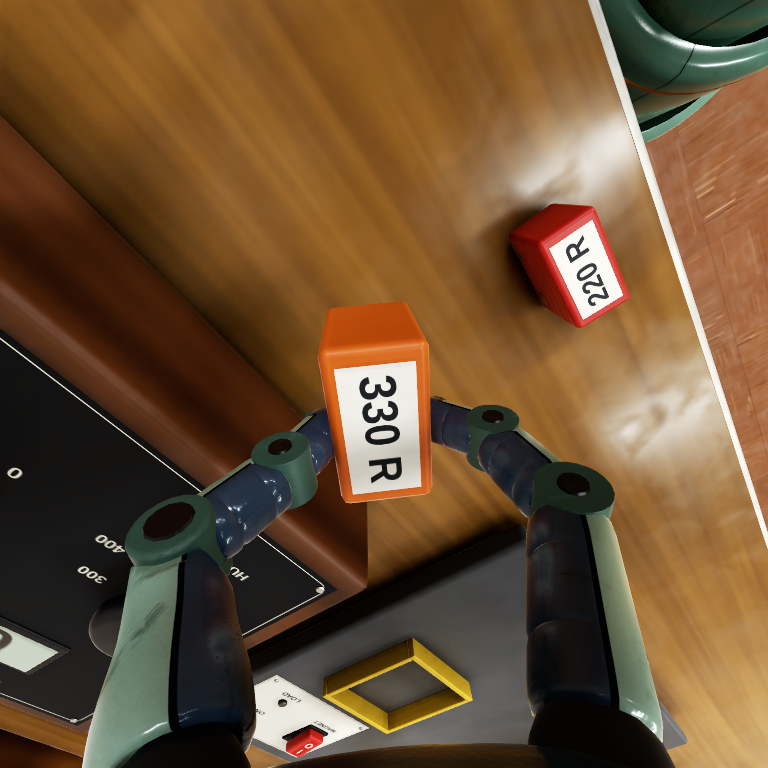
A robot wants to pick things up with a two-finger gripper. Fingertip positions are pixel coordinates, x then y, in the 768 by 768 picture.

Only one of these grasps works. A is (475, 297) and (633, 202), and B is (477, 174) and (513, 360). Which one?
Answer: A

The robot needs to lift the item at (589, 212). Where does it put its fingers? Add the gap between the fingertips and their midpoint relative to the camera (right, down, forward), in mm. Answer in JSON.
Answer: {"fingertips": [[507, 292], [605, 227]], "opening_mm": 45, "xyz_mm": [72, -52, 157]}

